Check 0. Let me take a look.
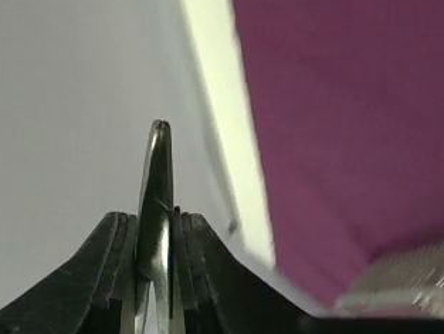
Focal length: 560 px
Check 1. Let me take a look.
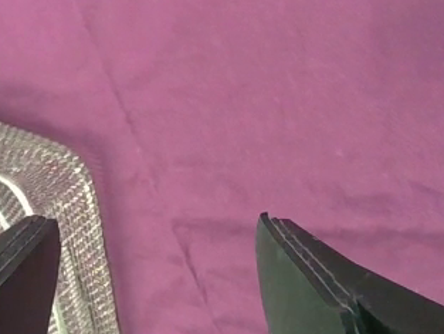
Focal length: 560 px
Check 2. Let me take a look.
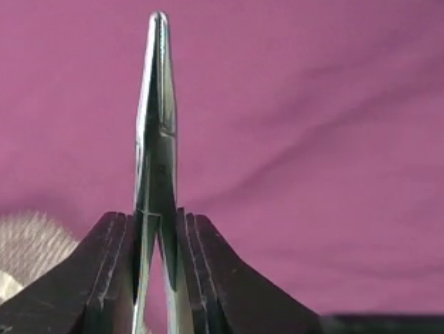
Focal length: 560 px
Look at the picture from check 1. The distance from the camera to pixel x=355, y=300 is 0.089 m.
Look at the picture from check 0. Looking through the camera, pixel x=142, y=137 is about 0.640 m away.
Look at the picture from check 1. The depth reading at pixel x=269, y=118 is 0.301 m.
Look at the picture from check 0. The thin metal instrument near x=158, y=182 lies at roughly 0.131 m from the camera.
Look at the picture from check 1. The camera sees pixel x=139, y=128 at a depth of 0.362 m.
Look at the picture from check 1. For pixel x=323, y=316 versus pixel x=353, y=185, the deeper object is pixel x=353, y=185.
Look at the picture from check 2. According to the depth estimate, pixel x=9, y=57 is 0.300 m from the camera.
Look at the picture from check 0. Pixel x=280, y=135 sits 0.540 m from the camera.
